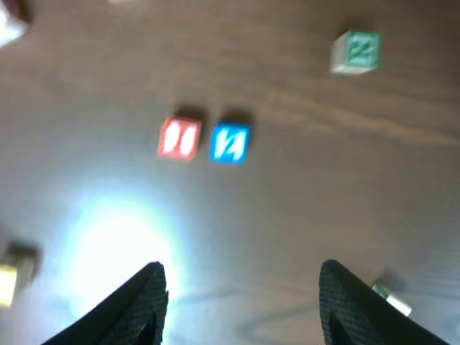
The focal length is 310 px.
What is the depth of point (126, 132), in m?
0.297
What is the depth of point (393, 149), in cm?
31.8
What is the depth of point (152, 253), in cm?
31.8
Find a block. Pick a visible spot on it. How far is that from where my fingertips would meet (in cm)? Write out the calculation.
Where the fingertips would meet: at (238, 285), depth ≈ 9.5 cm
Block: at (355, 53), depth ≈ 27.1 cm
Forward = object depth - fingertip depth = 27.1 - 9.5 = 17.6 cm
Right of the fingertips ≈ 10.2 cm
Down from the fingertips ≈ -13.8 cm
Total distance = √(forward² + right² + down²) = √(17.6² + 10.2² + (-13.8)²) = 24.6 cm
